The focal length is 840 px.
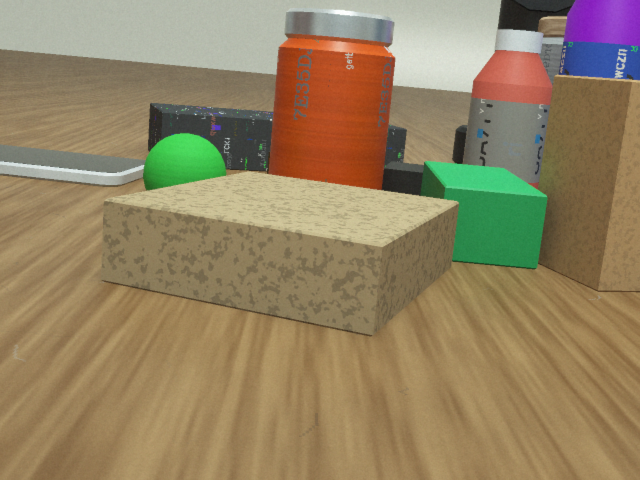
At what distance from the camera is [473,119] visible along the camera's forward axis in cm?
55.2

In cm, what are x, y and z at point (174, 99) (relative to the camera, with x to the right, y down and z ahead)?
(-24.2, -23.4, 139.5)

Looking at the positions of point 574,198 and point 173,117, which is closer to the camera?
point 574,198

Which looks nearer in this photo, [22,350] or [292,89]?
[22,350]

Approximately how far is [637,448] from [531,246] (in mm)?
177

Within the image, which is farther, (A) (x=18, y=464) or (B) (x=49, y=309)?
(B) (x=49, y=309)

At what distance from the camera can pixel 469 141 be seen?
0.556 metres

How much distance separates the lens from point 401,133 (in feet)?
2.039

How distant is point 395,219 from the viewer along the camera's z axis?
0.941 ft

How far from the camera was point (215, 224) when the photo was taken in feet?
0.862

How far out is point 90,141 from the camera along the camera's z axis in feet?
2.246

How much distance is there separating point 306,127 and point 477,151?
0.544 feet

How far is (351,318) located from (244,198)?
0.073 m

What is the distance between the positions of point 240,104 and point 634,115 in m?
1.153

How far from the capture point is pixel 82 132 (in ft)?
2.454

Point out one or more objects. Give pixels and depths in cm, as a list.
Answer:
- bottle (510, 107): 53.4 cm

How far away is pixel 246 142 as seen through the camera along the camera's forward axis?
1.934 feet

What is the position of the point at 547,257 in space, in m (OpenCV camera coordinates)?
(0.099, 0.008, 0.366)
